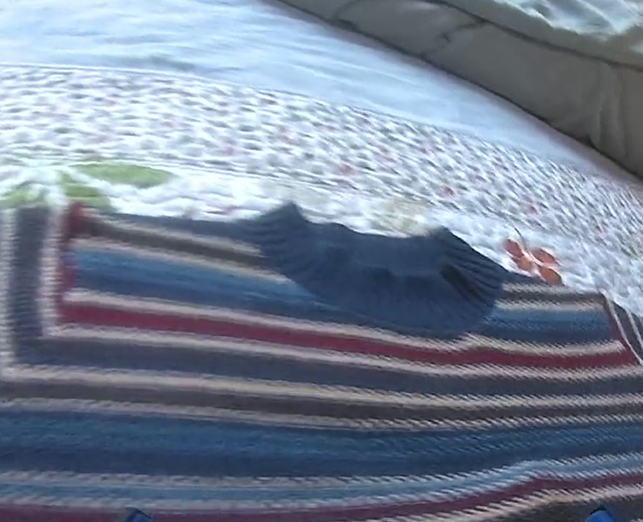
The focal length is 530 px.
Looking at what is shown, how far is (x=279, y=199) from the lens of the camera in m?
0.394

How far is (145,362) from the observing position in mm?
235

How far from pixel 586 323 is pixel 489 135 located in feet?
1.067

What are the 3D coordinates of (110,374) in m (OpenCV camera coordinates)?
(-0.097, 0.048, 0.223)

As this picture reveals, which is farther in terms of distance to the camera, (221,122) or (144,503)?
(221,122)

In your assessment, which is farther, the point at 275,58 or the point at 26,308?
the point at 275,58

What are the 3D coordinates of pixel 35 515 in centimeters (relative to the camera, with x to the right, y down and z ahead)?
(-11.2, 9.0, 16.1)

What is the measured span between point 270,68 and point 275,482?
0.484m

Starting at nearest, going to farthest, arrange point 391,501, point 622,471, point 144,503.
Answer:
point 144,503 < point 391,501 < point 622,471

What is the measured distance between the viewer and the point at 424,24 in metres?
0.730

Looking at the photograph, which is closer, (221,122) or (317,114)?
(221,122)

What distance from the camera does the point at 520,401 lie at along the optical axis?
30.3 cm

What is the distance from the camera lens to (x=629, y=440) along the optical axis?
0.309 m

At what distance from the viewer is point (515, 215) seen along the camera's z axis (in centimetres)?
50.3

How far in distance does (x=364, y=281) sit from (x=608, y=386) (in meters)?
0.201

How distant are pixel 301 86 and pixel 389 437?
16.71 inches

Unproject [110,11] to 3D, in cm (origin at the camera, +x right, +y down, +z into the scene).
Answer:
(-26.9, -32.6, 57.6)

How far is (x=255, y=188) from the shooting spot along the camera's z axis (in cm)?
39.3

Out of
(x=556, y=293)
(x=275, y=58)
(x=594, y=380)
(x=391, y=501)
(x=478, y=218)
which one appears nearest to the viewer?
(x=391, y=501)

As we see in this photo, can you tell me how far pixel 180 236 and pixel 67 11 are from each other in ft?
1.480

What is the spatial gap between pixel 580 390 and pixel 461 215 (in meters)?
0.199

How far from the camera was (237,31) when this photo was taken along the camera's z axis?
631mm

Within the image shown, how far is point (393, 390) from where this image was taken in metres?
0.276
